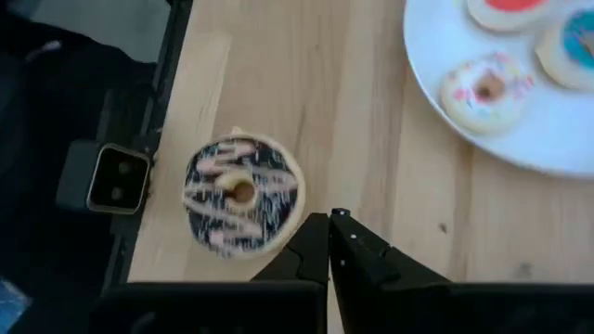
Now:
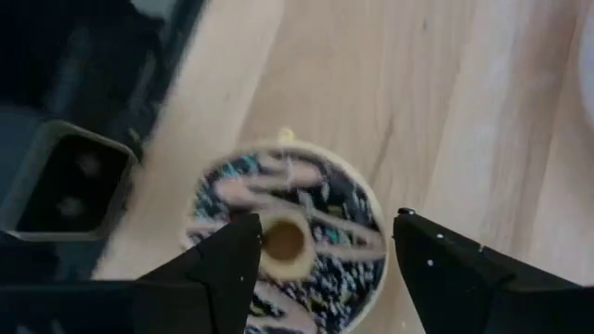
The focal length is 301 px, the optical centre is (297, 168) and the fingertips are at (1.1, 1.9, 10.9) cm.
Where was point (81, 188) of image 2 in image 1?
[121, 182]
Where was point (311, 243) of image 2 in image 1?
[253, 187]
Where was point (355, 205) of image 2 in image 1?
[274, 160]
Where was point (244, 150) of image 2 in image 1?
[211, 143]
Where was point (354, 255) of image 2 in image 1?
[277, 189]
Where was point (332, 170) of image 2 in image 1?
[259, 143]
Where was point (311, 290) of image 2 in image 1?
[256, 213]
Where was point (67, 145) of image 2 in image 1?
[107, 155]
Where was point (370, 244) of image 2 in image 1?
[285, 181]
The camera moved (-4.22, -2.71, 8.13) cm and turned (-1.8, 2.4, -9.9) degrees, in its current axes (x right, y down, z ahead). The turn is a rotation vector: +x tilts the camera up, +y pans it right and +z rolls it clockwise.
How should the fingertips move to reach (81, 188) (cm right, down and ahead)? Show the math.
Same point in image 1: (121, 182)
Lens distortion: small
Without the rotation = (121, 182) rotated by (1.8, -2.4, 9.9) degrees = (105, 140)
Shift in y = 140 - 188 = -48 px
Pixels from centre = 140 - 168 = -28 px
Depth = (focal length · move down - pixels from centre · move ahead) / shift = (301 · (-2.71) - (-28) · 8.13) / (-48) = (-815.71 - (-227.64)) / (-48) = -588.07 / (-48) = 12.3 cm
Right of the camera = (x - centre x) · depth / focal length = (81 - 297) · 12.3 / 301 = -8.8 cm
Down from the camera = (y - centre y) · depth / focal length = (188 - 168) · 12.3 / 301 = 0.8 cm
From the fingertips = (right, down, depth) - fingertips = (-8.8, 0.8, 12.3) - (1.1, 1.9, 10.9) = (-9.9, -1.1, 1.4) cm
Is that point where the fingertips would close? no
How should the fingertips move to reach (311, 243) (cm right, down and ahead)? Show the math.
Same point in image 1: (253, 187)
Lens distortion: small
Without the rotation = (253, 187) rotated by (1.8, -2.4, 9.9) degrees = (238, 169)
Shift in y = 169 - 243 = -74 px
Pixels from centre = 169 - 168 = 1 px
Depth = (focal length · move down - pixels from centre · move ahead) / shift = (301 · (-2.71) - 1 · 8.13) / (-74) = (-815.71 - 8.13) / (-74) = -823.84 / (-74) = 11.1 cm
Right of the camera = (x - centre x) · depth / focal length = (311 - 297) · 11.1 / 301 = 0.5 cm
Down from the camera = (y - centre y) · depth / focal length = (243 - 168) · 11.1 / 301 = 2.8 cm
From the fingertips = (right, down, depth) - fingertips = (0.5, 2.8, 11.1) - (1.1, 1.9, 10.9) = (-0.6, 0.9, 0.2) cm
Is that point where the fingertips would close? yes
